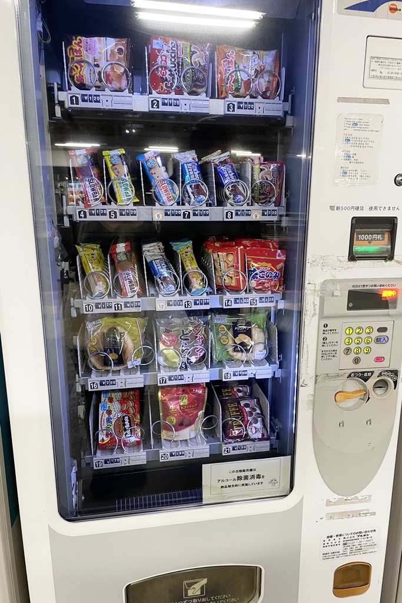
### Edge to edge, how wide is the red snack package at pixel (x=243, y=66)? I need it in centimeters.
14.0

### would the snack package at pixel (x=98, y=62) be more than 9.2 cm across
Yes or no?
yes

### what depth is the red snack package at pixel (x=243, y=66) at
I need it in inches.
45.9

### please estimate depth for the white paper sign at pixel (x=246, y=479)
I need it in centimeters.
119.2

